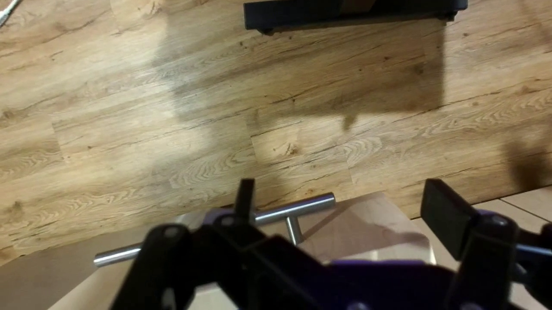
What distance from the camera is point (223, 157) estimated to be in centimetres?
103.1

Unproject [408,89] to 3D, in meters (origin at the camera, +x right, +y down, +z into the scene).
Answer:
(0.396, -0.201, 0.964)

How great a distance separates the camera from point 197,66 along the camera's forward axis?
39.26 inches

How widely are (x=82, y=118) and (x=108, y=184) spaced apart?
9.21 inches

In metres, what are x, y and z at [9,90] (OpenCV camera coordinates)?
(-0.893, -0.218, 1.051)

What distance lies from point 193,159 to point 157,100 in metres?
0.224

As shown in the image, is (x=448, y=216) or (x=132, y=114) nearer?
(x=448, y=216)

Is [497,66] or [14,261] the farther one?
[14,261]

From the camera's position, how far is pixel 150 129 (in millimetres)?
1035

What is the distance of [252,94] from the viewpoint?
99.7 centimetres

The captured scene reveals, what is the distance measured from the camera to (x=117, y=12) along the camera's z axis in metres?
0.991

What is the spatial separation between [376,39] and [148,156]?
81.2cm

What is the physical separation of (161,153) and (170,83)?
0.231 m

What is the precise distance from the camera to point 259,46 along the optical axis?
0.976 meters

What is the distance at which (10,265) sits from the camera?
3.532 feet

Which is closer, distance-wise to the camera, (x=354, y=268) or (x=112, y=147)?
(x=354, y=268)

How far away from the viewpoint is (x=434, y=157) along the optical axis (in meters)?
0.987
